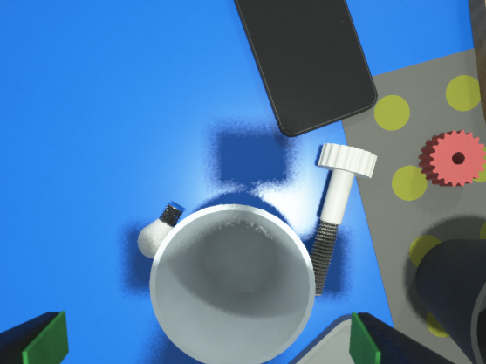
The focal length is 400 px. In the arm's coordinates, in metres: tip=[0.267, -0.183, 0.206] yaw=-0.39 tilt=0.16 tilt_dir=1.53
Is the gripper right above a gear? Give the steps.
Gear: at (462, 158)
Spot straight below the gripper: (238, 253)
Offset right in the picture ≈ 0.159 m
Offset up in the picture ≈ 0.073 m
Picture right, in the arm's axes = (cos(yaw), sin(yaw)) = (cos(-0.39), sin(-0.39)) = (0.925, -0.380)
Picture up, in the arm's axes = (-sin(yaw), cos(yaw)) = (0.380, 0.925)
Move = offset right · picture right + offset up · picture up = 0.159 · (0.925, -0.380) + 0.073 · (0.380, 0.925) = (0.175, 0.007) m
New position = tip + move = (0.267, -0.183) + (0.175, 0.007) = (0.442, -0.176) m
Length of the move = √(0.175² + 0.007²) = 0.175 m
Lined up (within 0.02 m)? 0.175 ≥ 0.02, so no
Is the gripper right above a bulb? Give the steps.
Bulb: at (158, 230)
Spot straight below the gripper: (238, 253)
Offset right in the picture ≈ -0.057 m
Offset up in the picture ≈ 0.019 m
Picture right, in the arm's axes = (cos(yaw), sin(yaw)) = (cos(-0.39), sin(-0.39)) = (0.925, -0.380)
Picture up, in the arm's axes = (-sin(yaw), cos(yaw)) = (0.380, 0.925)
Move = offset right · picture right + offset up · picture up = -0.057 · (0.925, -0.380) + 0.019 · (0.380, 0.925) = (-0.046, 0.039) m
New position = tip + move = (0.267, -0.183) + (-0.046, 0.039) = (0.221, -0.144) m
Length of the move = √((-0.046)² + 0.039²) = 0.060 m
Lined up (within 0.02 m)? 0.060 ≥ 0.02, so no
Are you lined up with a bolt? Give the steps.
Bolt: at (337, 200)
Spot straight below the gripper: (238, 253)
Offset right in the picture ≈ 0.070 m
Offset up in the picture ≈ 0.043 m
Picture right, in the arm's axes = (cos(yaw), sin(yaw)) = (cos(-0.39), sin(-0.39)) = (0.925, -0.380)
Picture up, in the arm's axes = (-sin(yaw), cos(yaw)) = (0.380, 0.925)
Move = offset right · picture right + offset up · picture up = 0.070 · (0.925, -0.380) + 0.043 · (0.380, 0.925) = (0.081, 0.013) m
New position = tip + move = (0.267, -0.183) + (0.081, 0.013) = (0.348, -0.170) m
Length of the move = √(0.081² + 0.013²) = 0.082 m
Lined up (within 0.02 m)? 0.082 ≥ 0.02, so no
